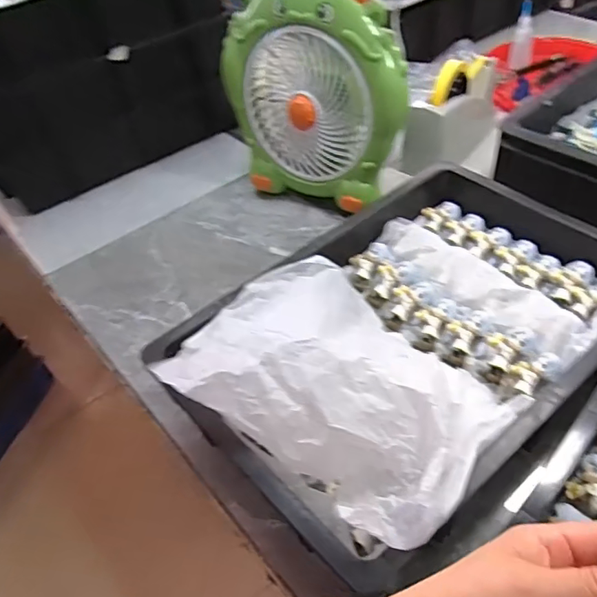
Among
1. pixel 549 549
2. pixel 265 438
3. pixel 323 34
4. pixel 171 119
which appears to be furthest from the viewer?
pixel 171 119

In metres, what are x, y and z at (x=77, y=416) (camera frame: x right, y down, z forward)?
(-0.721, 0.402, 1.651)

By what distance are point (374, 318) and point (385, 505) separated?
0.25 metres

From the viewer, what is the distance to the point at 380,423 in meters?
0.36

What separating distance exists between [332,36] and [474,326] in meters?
0.38

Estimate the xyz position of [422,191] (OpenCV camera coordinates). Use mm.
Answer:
(156, -126, 648)

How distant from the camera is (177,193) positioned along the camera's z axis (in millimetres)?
852

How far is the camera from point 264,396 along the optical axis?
386 mm

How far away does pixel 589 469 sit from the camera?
0.38 meters

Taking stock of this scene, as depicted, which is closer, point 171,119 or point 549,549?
point 549,549

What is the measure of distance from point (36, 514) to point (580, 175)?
169.2cm

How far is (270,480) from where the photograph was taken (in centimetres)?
37.3

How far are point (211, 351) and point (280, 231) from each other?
0.36m

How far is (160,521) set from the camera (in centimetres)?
163.7

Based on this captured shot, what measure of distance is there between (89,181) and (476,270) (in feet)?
2.09

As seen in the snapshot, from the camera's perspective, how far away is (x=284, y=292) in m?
0.50

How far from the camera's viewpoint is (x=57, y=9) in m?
0.70

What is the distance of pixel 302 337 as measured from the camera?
0.40m

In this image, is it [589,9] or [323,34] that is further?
[589,9]

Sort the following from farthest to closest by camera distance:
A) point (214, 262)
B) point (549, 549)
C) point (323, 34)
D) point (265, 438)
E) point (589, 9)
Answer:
1. point (589, 9)
2. point (214, 262)
3. point (323, 34)
4. point (265, 438)
5. point (549, 549)

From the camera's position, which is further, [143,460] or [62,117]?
[143,460]

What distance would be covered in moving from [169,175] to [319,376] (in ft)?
2.01

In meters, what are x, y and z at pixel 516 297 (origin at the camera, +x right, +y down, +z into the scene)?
(0.232, 0.002, 0.527)
